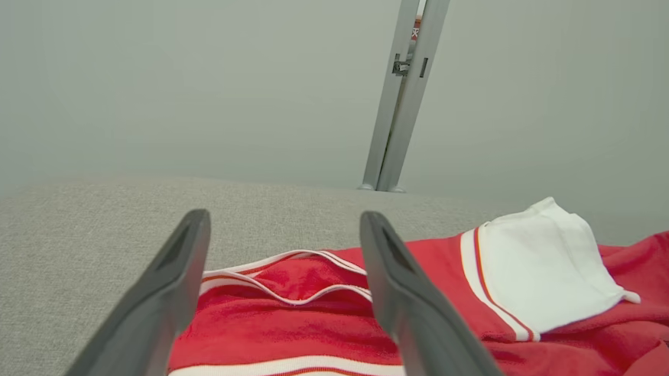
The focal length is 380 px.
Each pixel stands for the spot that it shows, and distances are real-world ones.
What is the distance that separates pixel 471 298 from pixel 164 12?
638 millimetres

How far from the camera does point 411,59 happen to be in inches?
28.30

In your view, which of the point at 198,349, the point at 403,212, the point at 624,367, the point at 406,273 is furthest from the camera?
the point at 403,212

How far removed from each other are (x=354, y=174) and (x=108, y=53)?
0.527 metres

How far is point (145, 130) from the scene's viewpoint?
2.278 feet

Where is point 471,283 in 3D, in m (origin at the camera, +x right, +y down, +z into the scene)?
(0.101, 0.072, 0.294)

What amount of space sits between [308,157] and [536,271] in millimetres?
517

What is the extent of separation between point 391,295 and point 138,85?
2.363 feet

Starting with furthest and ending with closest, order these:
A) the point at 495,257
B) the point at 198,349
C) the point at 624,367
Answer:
1. the point at 495,257
2. the point at 624,367
3. the point at 198,349

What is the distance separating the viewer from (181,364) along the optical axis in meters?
0.204

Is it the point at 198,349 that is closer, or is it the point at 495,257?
the point at 198,349

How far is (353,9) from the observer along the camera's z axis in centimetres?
65.9

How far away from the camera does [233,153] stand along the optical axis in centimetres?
74.2

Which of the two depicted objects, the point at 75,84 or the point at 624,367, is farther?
the point at 75,84

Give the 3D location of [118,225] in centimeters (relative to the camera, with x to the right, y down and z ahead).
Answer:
(-20.1, 3.5, 32.1)

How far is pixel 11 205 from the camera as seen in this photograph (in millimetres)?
336

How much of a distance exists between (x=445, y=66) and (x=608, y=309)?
532 mm

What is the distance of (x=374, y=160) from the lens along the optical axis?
0.797 metres

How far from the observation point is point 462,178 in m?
0.839

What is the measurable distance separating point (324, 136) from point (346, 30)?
0.194 metres

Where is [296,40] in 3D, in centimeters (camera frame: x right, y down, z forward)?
(-6.8, -26.1, 66.7)

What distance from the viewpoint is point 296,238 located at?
34.6cm

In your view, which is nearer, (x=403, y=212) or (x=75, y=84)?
(x=403, y=212)
